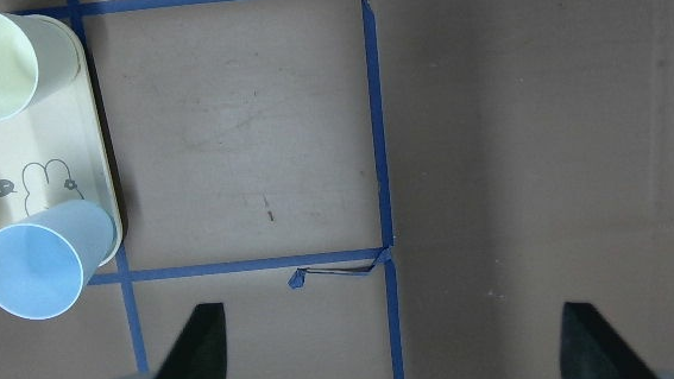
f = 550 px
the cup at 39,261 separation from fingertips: 0.413 m
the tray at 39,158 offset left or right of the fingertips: Left by 0.289 m
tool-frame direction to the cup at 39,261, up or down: Down
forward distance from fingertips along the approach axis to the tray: 0.315 m
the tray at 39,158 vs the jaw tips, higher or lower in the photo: Higher
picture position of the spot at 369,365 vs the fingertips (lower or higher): Lower
